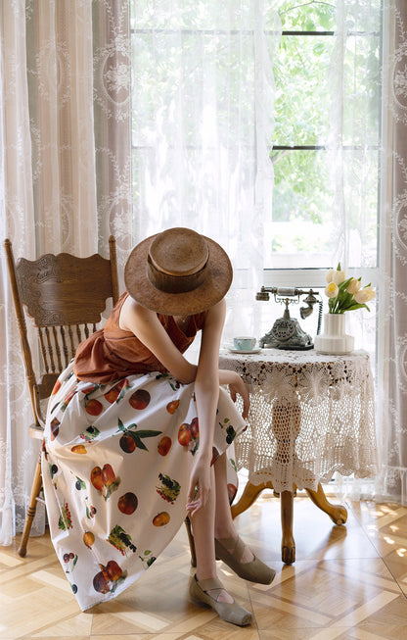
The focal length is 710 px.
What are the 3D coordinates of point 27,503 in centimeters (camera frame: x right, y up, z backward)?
(-69, -72, -278)

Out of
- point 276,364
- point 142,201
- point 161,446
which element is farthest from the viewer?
point 142,201

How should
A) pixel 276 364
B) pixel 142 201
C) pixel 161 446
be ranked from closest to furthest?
pixel 161 446
pixel 276 364
pixel 142 201

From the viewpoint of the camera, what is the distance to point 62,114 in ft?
9.02

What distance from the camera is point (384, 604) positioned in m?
2.10

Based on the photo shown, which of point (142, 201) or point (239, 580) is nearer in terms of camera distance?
point (239, 580)

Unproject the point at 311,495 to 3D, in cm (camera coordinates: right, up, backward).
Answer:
(41, -66, -266)

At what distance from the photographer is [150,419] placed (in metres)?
2.00

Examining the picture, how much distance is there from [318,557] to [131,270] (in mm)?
1211

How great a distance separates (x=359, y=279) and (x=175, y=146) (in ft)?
2.92

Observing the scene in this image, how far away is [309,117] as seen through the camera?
297 centimetres

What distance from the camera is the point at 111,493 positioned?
6.57 ft

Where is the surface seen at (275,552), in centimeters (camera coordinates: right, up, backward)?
(25, -82, -250)

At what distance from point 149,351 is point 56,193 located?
0.94 metres

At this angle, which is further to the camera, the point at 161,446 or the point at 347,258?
the point at 347,258

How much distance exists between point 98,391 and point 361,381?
95 cm

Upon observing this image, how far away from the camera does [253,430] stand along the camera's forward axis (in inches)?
95.6

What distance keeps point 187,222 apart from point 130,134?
1.36 feet

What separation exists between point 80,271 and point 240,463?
924 millimetres

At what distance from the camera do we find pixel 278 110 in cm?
296

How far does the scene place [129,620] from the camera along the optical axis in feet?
6.63

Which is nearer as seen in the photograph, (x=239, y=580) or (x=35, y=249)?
(x=239, y=580)

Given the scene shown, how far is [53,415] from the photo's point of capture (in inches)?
83.6
